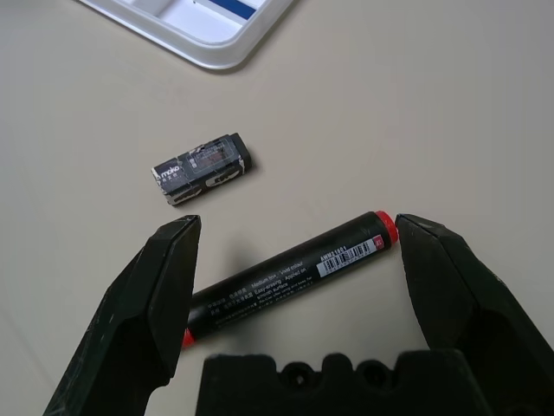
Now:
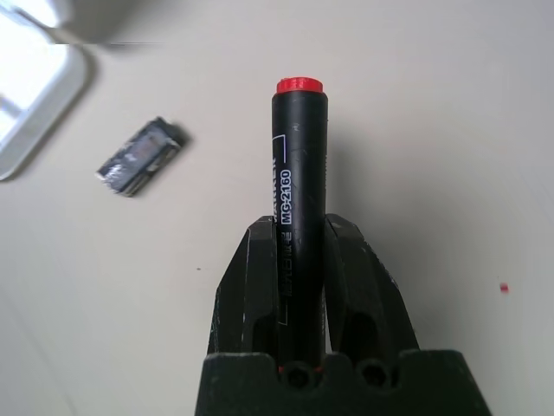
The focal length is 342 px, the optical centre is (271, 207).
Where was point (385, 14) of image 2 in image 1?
[492, 102]
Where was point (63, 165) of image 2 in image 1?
[122, 155]
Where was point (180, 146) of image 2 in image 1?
[245, 171]
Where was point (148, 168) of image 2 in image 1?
[206, 181]
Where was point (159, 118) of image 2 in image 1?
[236, 134]
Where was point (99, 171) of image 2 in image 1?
[156, 167]
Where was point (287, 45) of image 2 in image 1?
[384, 105]
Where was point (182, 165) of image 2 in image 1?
[241, 190]
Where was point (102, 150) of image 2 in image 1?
[166, 151]
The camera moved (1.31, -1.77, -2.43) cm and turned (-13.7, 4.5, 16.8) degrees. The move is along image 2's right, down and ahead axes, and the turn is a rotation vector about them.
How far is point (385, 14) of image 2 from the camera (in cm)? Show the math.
Match in image 1: (492, 102)
Lens distortion: small
Corrected for the turn = (492, 102) rotated by (13.7, -4.5, -16.8) degrees = (427, -52)
Parallax in y = -52 - 14 = -66 px
Pixels from centre = -52 - 207 = -259 px
Depth = (focal length · move down - pixels from centre · move ahead) / parallax = (342 · (-1.77) - (-259) · (-2.43)) / (-66) = (-605.34 - 629.37) / (-66) = -1234.71 / (-66) = 18.7 cm
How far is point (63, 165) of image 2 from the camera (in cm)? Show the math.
Match in image 1: (122, 155)
Lens distortion: small
Corrected for the turn = (122, 155) rotated by (13.7, -4.5, -16.8) degrees = (58, 119)
Parallax in y = 119 - 165 = -46 px
Pixels from centre = 119 - 207 = -88 px
Depth = (focal length · move down - pixels from centre · move ahead) / parallax = (342 · (-1.77) - (-88) · (-2.43)) / (-46) = (-605.34 - 213.84) / (-46) = -819.18 / (-46) = 17.8 cm
